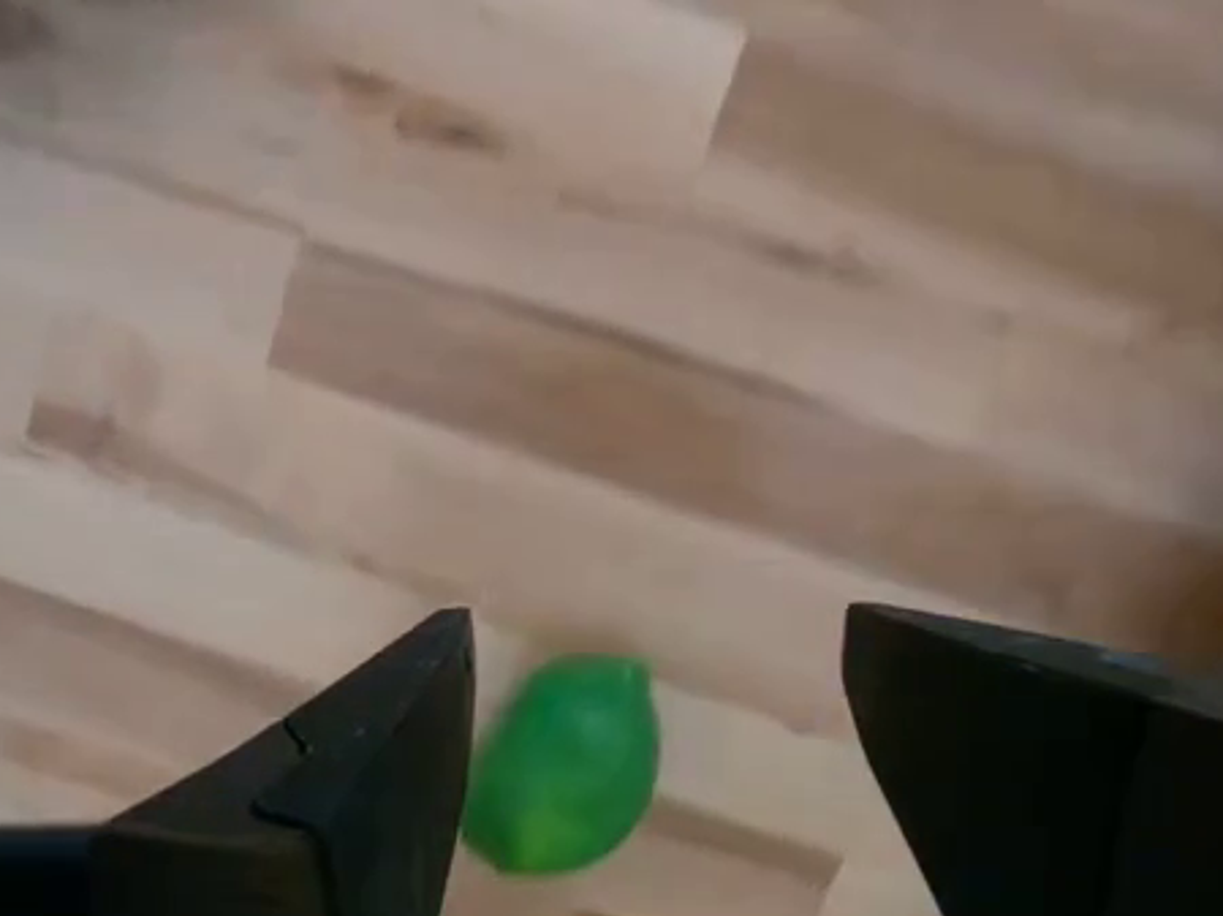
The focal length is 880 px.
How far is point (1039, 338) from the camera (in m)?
0.237
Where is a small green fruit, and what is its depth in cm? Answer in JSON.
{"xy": [563, 762], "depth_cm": 22.4}
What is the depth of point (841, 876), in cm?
26.1
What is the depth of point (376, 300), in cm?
24.2
